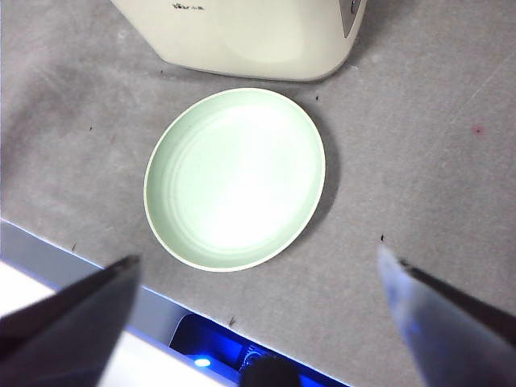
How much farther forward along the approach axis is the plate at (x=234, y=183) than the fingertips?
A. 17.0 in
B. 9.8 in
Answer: B. 9.8 in
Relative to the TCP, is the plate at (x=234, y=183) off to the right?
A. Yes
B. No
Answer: B. No
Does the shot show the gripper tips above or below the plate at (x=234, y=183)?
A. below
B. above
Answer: A. below
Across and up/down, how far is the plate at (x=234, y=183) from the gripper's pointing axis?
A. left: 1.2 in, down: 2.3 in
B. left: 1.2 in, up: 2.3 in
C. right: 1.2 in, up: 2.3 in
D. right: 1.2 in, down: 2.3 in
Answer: A. left: 1.2 in, down: 2.3 in
